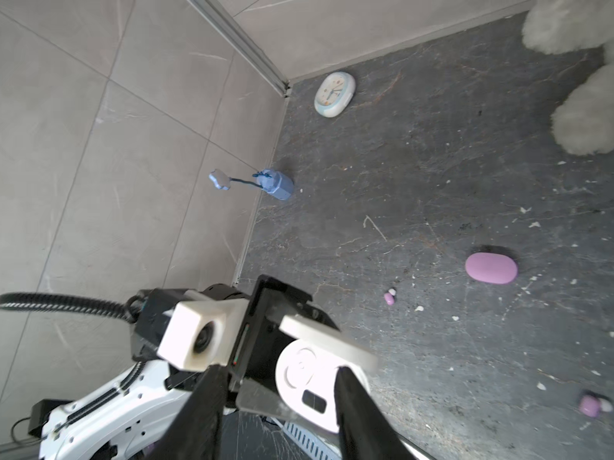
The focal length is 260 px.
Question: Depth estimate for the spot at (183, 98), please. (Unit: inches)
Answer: 25.2 in

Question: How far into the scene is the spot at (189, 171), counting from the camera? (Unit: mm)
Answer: 677 mm

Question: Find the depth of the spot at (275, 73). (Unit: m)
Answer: 0.833 m

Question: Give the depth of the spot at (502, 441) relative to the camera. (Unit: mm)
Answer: 372 mm

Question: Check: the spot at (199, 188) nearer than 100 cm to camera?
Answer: yes

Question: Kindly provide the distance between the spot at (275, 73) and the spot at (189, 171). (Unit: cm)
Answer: 42.1 cm

